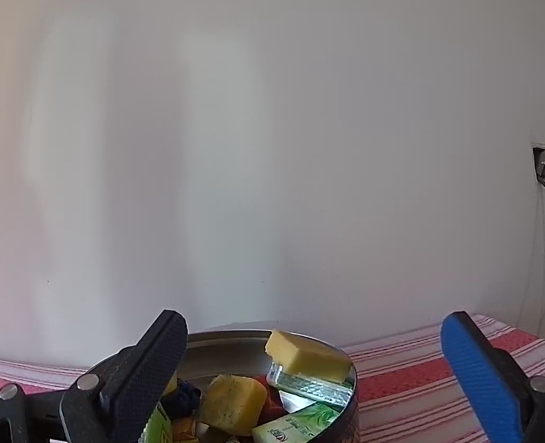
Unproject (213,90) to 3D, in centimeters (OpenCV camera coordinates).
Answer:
(-9.5, -20.1, 47.1)

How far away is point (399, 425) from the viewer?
27.5 centimetres

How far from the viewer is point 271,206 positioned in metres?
0.487

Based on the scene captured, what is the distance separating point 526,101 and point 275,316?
674 millimetres

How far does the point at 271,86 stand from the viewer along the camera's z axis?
0.475 meters

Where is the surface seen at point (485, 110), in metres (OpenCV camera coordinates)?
(0.402, -0.216, 0.501)

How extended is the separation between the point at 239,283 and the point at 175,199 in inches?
6.27

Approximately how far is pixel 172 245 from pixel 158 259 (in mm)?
33

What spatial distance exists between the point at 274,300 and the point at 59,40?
61.3 centimetres

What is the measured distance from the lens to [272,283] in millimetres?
492

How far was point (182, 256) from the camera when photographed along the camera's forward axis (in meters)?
0.483

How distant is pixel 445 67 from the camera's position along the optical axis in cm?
49.0

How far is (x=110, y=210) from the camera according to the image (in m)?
0.475

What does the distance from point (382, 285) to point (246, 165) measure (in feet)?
0.947

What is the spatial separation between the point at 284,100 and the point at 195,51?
6.70 inches

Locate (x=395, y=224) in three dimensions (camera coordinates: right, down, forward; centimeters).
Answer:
(19.8, 0.5, 50.0)

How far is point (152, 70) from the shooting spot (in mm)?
462

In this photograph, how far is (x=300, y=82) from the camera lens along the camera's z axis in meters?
0.477
